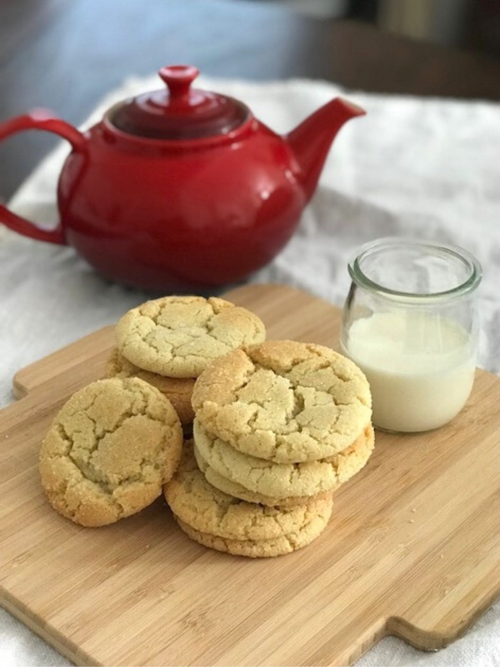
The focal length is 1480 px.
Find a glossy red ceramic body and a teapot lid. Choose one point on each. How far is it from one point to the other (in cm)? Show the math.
Glossy red ceramic body: at (180, 205), depth ~ 90.7 cm
Teapot lid: at (178, 110), depth ~ 90.8 cm
Difference across the image ~ 5.9 cm
Depth difference = 90.8 - 90.7 = 0.1 cm
Distance = sqrt(difference across the image**2 + depth difference**2) = sqrt(5.9**2 + 0.1**2) = 5.9 cm
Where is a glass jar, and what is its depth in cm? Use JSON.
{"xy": [413, 330], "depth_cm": 81.6}
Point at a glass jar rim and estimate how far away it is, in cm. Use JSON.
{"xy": [409, 295], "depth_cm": 78.8}
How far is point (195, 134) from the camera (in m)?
0.910
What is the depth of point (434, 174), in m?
1.116
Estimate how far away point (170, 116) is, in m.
0.906
